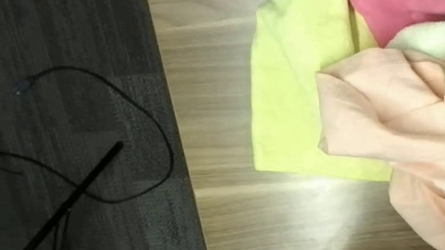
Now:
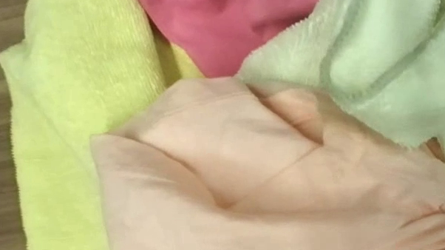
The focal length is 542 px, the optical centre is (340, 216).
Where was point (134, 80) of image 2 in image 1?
[338, 39]
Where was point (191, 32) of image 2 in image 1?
[369, 7]
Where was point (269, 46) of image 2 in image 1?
[417, 29]
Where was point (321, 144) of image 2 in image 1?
[442, 100]
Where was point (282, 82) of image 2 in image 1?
[421, 52]
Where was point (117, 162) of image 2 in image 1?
[333, 92]
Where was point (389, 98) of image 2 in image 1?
out of view
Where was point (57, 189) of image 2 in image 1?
[274, 89]
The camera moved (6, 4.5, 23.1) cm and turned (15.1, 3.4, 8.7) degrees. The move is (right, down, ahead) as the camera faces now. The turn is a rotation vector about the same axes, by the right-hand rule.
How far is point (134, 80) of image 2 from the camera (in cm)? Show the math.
In image 1: (338, 39)
Lens distortion: small
Without the rotation = (338, 39) rotated by (-15.1, -3.4, -8.7) degrees = (292, 192)
Parallax in x = 292 − 134 = 158 px
Pixels from centre = 292 − 340 = -48 px
Depth = (focal length × move right − pixels from centre × move ahead) / parallax = (542 × 6 − (-48) × 23.1) / 158 = (3252 − (-1108.8)) / 158 = 4360.8 / 158 = 27.6 cm
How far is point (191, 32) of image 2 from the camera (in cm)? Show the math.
In image 1: (369, 7)
Lens distortion: small
Without the rotation = (369, 7) rotated by (-15.1, -3.4, -8.7) degrees = (316, 159)
Parallax in y = 159 − 32 = 127 px
Pixels from centre = 159 − 216 = -57 px
Depth = (focal length × move down − pixels from centre × move ahead) / parallax = (542 × 4.5 − (-57) × 23.1) / 127 = (2439 − (-1316.7)) / 127 = 3755.7 / 127 = 29.6 cm
